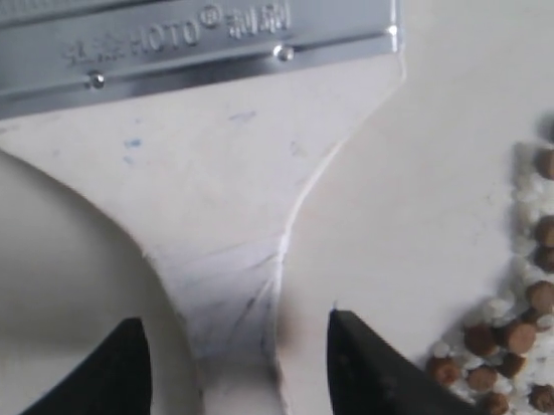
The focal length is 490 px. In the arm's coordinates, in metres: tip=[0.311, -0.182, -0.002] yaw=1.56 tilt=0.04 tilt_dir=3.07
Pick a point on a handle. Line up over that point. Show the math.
Handle: pixel (232, 403)
Where the gripper would land: (237, 345)
Gap right in the image ~ -0.002 m
Gap up in the image ~ -0.016 m
Image right, in the arm's axes = (cos(yaw), sin(yaw)) = (cos(1.56), sin(1.56)) = (0.011, 1.000)
Image up, in the arm's axes = (-sin(yaw), cos(yaw)) = (-1.000, 0.011)
Move = gap right * image right + gap up * image up = -0.002 * (0.011, 1.000) + (-0.016) * (-1.000, 0.011) = (0.016, -0.002) m
Target = tip + move = (0.311, -0.182) + (0.016, -0.002) = (0.327, -0.184) m
Distance to move = sqrt(0.016**2 + (-0.002)**2) = 0.016 m
Lined up to begin with (within 0.02 m)? 0.016 < 0.02, so yes
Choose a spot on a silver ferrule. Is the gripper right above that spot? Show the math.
Silver ferrule: pixel (183, 45)
Where the gripper would land: (237, 345)
Gap right in the image ~ -0.012 m
Gap up in the image ~ 0.070 m
Image right, in the arm's axes = (cos(yaw), sin(yaw)) = (cos(1.56), sin(1.56)) = (0.011, 1.000)
Image up, in the arm's axes = (-sin(yaw), cos(yaw)) = (-1.000, 0.011)
Move = gap right * image right + gap up * image up = -0.012 * (0.011, 1.000) + 0.070 * (-1.000, 0.011) = (-0.070, -0.011) m
Target = tip + move = (0.311, -0.182) + (-0.070, -0.011) = (0.241, -0.193) m
Distance to move = sqrt((-0.070)**2 + (-0.011)**2) = 0.071 m
Lined up (within 0.02 m)? 0.071 >= 0.02, so no
